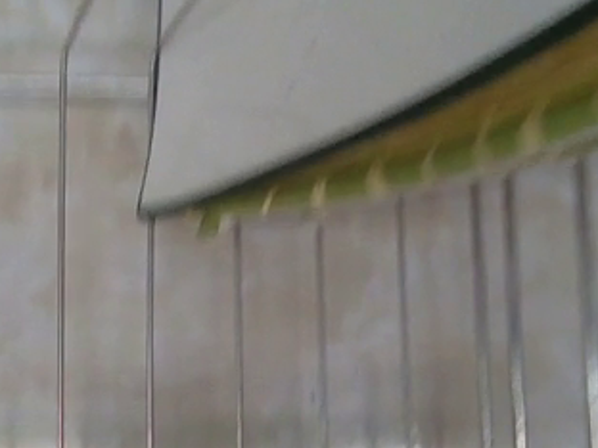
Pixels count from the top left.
Could you work out the distance between the spot at pixel (x=510, y=249) and the spot at pixel (x=50, y=236)? Use cm. Return JSON.
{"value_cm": 18.0}
does the camera sit more than 20 cm from the spot at pixel (x=510, y=249)
Return JSON.
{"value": true}
Out of the spot at pixel (x=50, y=236) and the spot at pixel (x=321, y=79), which one is the farther away? Return JSON.
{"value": "spot at pixel (x=50, y=236)"}
What depth does the camera see the spot at pixel (x=156, y=156) at? Use cm. Return JSON.
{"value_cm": 26.3}
Distance of the spot at pixel (x=154, y=230) from camera < 20 cm? Return JSON.
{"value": false}
Q: distance between the spot at pixel (x=321, y=79) and the spot at pixel (x=154, y=230)? Use cm. Return JSON.
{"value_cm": 12.2}
What depth would a depth sensor at the camera report for the spot at pixel (x=487, y=288)? Use cm. Return JSON.
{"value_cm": 30.1}
